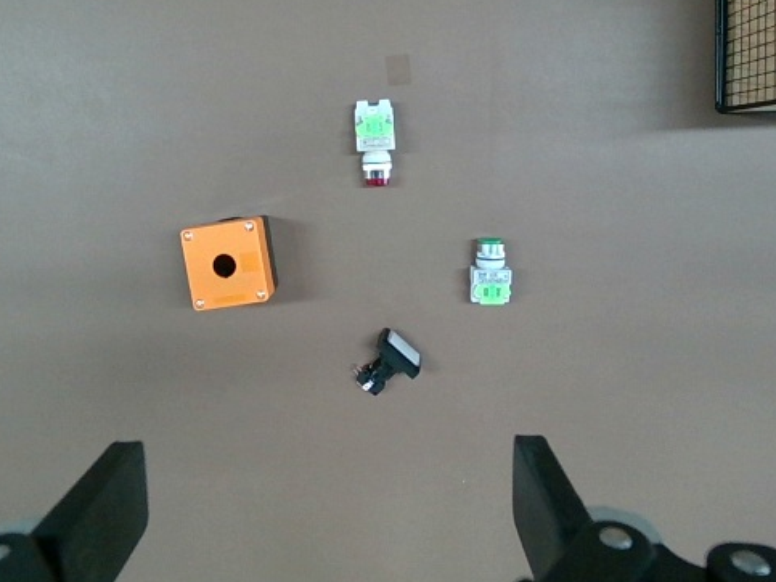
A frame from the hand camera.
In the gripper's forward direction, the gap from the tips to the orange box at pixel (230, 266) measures 42.1 cm.
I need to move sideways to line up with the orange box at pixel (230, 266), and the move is 12.4 cm left.
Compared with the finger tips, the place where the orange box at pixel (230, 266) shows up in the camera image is higher.
